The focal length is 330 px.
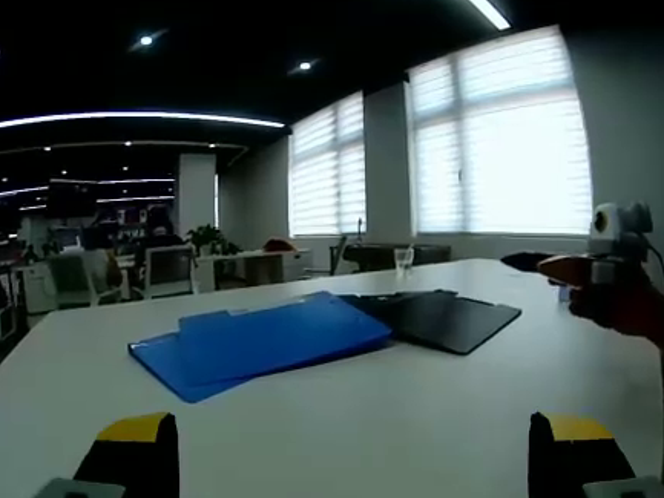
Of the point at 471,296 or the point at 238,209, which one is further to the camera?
the point at 238,209

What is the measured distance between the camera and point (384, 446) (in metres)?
0.250

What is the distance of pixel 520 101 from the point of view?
2.183 m

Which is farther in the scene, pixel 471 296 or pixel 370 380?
pixel 471 296

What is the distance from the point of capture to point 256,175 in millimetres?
7100

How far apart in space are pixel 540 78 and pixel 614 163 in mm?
929

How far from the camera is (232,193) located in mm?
7633

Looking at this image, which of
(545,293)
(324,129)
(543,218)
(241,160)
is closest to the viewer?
(545,293)

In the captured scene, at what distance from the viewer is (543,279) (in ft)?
3.451

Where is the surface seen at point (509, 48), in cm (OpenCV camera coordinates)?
(152.0, -182.5, 214.6)

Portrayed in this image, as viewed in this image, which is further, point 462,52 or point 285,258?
point 285,258

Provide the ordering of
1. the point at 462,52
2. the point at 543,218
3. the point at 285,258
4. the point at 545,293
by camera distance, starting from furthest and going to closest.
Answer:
the point at 285,258 > the point at 462,52 > the point at 543,218 > the point at 545,293

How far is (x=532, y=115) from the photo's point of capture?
2110mm

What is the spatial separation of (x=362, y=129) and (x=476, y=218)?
6.830 ft

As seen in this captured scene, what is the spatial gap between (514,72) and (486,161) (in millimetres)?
881

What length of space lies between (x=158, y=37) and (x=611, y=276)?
3.928 metres

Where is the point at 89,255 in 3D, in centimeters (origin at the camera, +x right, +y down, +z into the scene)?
(-221.9, 1.9, 234.7)

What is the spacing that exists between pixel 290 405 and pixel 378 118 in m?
3.919

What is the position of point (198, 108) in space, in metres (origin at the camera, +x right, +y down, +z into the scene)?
(-2.187, -2.287, 4.584)

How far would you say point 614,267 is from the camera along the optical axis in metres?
0.231

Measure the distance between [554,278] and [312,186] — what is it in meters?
5.129

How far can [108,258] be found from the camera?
99.63 inches

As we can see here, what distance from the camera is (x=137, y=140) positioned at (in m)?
5.118
